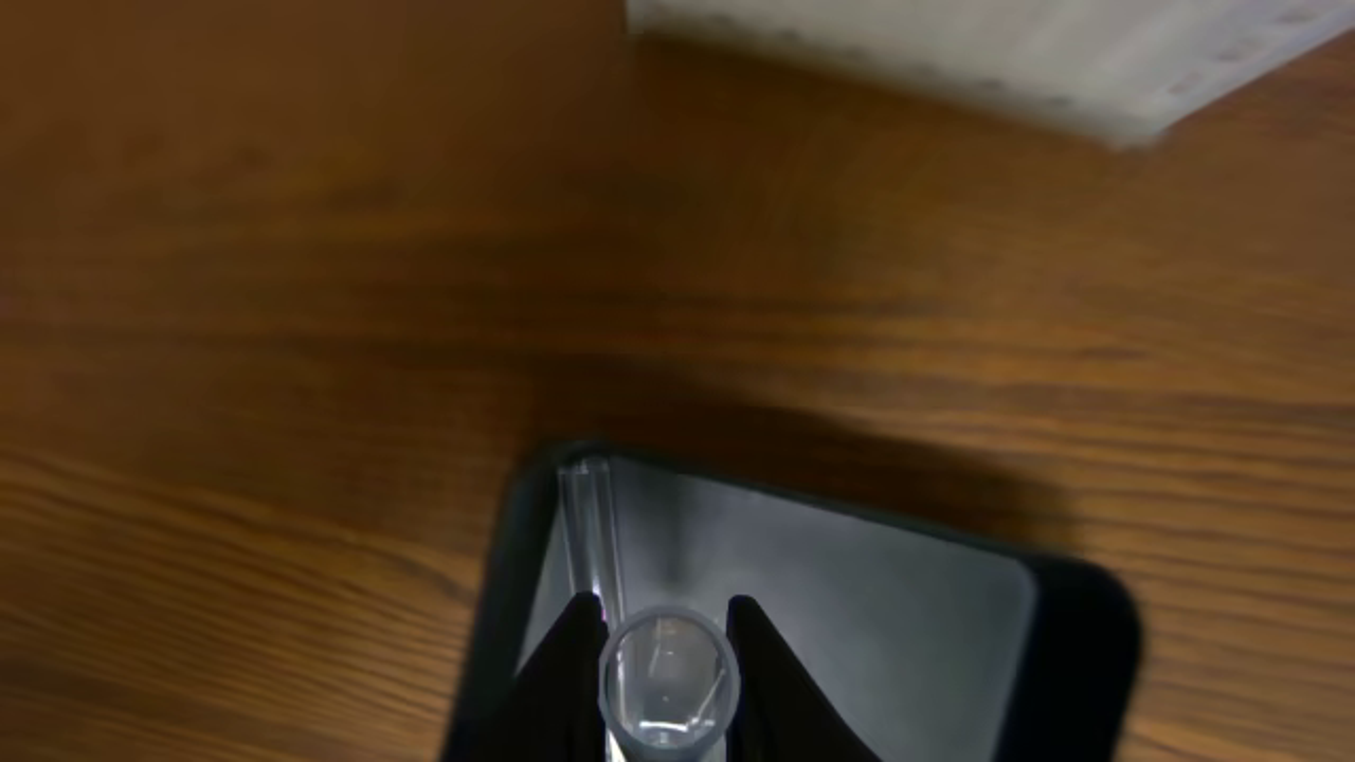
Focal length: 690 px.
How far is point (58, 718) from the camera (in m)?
0.24
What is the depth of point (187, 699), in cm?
24.0
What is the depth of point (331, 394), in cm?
23.9
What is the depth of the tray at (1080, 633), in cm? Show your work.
Actual size ≈ 18.4 cm
Edges: (483, 597), (1133, 606)
Apparent size = √((1133 − 483)² + (606 − 597)²) = 650 px
Depth = focal length × actual size ÷ apparent size = 690 × 18.4 ÷ 650 = 19.5 cm
